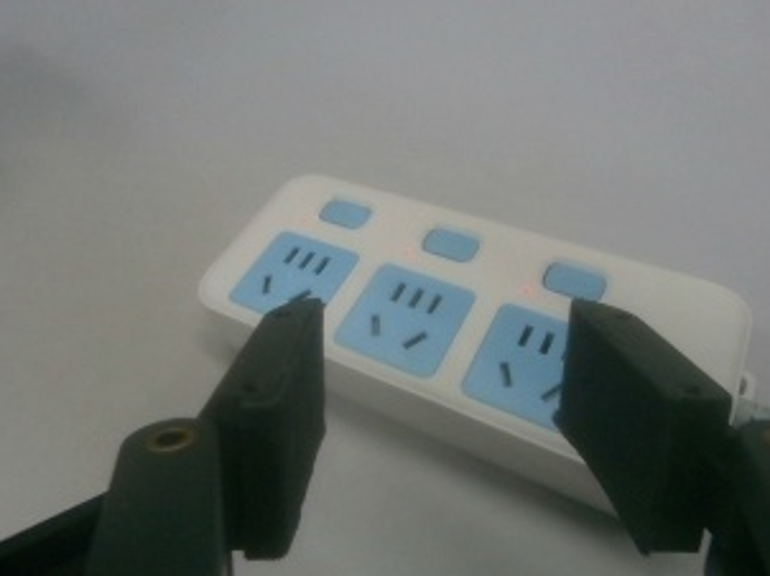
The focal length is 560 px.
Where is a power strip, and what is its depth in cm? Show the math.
Position in the image: (450, 286)
Edges: (429, 432), (515, 231)
Apparent size = sqrt((515 - 429)^2 + (432 - 231)^2) = 219 px
Physical size: about 7.2 cm
Distance from the camera = focal length * physical size / apparent size = 560 * 7.2 / 219 = 18.4 cm
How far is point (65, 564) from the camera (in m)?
0.064
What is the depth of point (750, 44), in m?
0.279
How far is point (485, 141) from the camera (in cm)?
26.0
